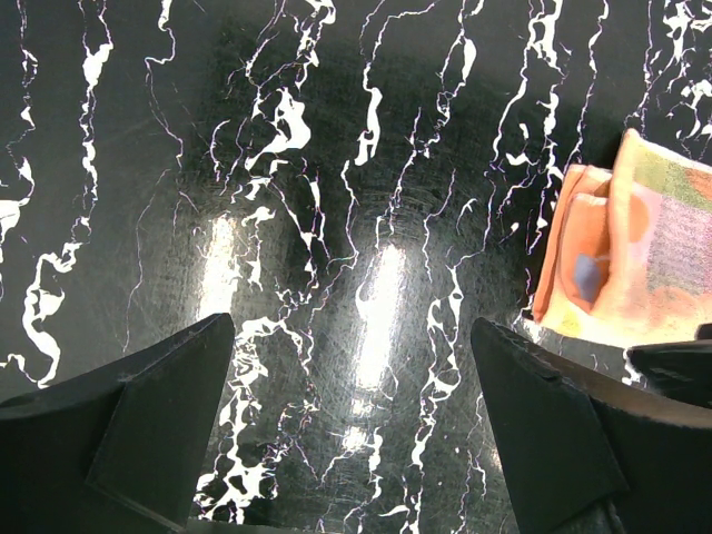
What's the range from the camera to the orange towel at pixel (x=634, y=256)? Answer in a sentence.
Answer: In this image, the depth of the orange towel at pixel (x=634, y=256) is roughly 11.7 inches.
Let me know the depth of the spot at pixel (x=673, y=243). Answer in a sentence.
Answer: The depth of the spot at pixel (x=673, y=243) is 12.1 inches.
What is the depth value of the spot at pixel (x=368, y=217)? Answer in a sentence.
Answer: The depth at the spot at pixel (x=368, y=217) is 11.9 inches.
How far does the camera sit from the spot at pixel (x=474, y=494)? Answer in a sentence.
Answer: Judging by eye, the spot at pixel (x=474, y=494) is 13.4 inches from the camera.
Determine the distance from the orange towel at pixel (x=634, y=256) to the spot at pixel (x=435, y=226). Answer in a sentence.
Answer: The actual distance between the orange towel at pixel (x=634, y=256) and the spot at pixel (x=435, y=226) is close to 5.4 inches.
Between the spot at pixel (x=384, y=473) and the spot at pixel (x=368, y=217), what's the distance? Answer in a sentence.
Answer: The actual distance between the spot at pixel (x=384, y=473) and the spot at pixel (x=368, y=217) is close to 7.6 inches.
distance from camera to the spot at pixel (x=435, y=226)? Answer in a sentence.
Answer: In this image, the depth of the spot at pixel (x=435, y=226) is roughly 12.1 inches.
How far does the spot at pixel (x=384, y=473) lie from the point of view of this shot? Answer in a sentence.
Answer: The spot at pixel (x=384, y=473) has a depth from the camera of 12.9 inches.
